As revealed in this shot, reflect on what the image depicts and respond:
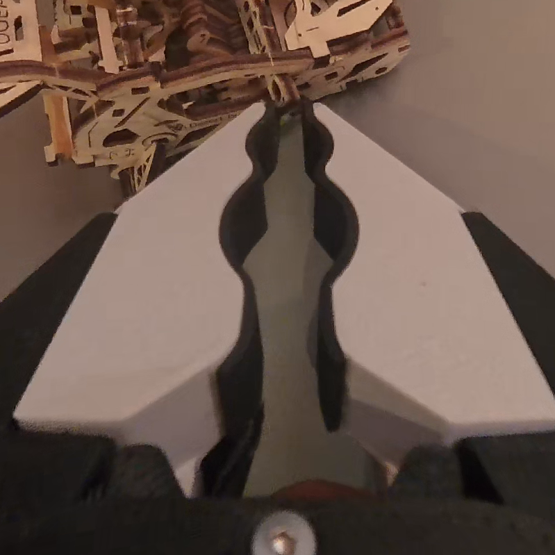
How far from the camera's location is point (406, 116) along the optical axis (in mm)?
149

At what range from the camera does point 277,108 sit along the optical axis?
136mm

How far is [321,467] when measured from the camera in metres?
0.156

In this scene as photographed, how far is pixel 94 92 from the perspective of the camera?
121 millimetres

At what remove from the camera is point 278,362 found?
6.33 inches

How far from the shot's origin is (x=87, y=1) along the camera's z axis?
13.1 cm

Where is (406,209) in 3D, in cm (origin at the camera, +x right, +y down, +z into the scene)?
(2.2, -1.2, 9.5)

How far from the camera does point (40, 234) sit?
0.624ft

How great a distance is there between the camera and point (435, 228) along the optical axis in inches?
3.61

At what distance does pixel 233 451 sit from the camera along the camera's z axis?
0.163 m
